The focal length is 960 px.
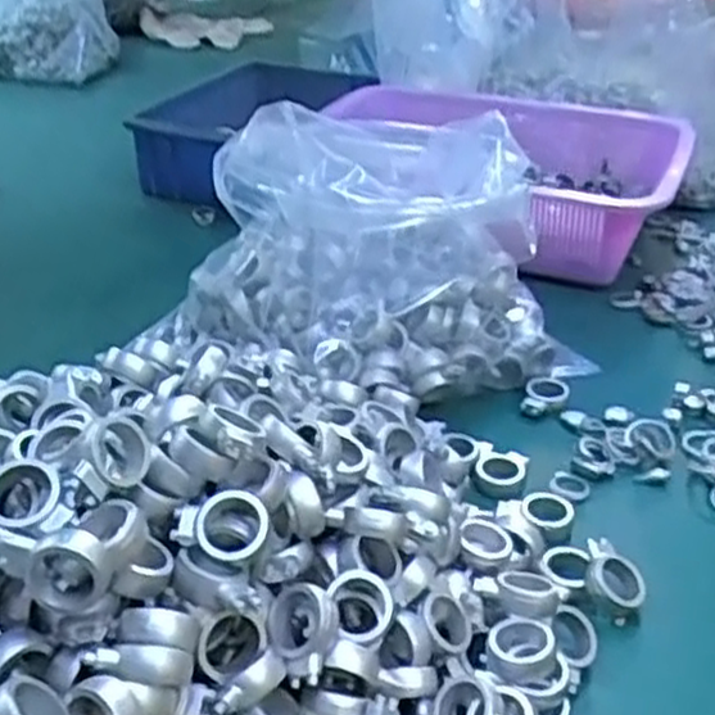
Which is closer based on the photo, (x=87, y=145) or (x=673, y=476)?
(x=673, y=476)

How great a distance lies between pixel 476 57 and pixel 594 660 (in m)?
0.635

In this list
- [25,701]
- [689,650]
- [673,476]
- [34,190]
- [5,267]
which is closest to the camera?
[25,701]

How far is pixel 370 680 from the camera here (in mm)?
347

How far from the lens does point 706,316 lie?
25.65 inches

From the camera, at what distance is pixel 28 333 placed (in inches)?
25.72

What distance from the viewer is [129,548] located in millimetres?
315

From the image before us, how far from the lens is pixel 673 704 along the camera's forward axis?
15.63 inches

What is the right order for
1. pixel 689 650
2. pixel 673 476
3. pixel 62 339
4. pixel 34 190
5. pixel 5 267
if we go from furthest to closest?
pixel 34 190, pixel 5 267, pixel 62 339, pixel 673 476, pixel 689 650

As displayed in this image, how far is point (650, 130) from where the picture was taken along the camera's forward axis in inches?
31.51

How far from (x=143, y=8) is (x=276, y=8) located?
0.226 meters

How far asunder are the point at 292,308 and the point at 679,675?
0.290m

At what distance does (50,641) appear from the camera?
30.9cm

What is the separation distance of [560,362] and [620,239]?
110mm

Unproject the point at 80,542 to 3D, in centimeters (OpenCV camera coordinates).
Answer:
(-8.7, 5.8, 30.0)

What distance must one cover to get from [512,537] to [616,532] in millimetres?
77

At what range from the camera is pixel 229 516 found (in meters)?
0.349

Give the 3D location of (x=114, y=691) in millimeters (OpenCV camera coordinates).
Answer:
(-73, 100, 290)

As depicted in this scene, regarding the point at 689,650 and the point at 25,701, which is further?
the point at 689,650

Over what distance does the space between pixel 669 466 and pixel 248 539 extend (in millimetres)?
270

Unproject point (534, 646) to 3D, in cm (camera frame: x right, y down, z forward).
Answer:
(7.1, 11.6, 39.1)

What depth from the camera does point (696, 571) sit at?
0.462m

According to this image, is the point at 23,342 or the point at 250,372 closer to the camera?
the point at 250,372
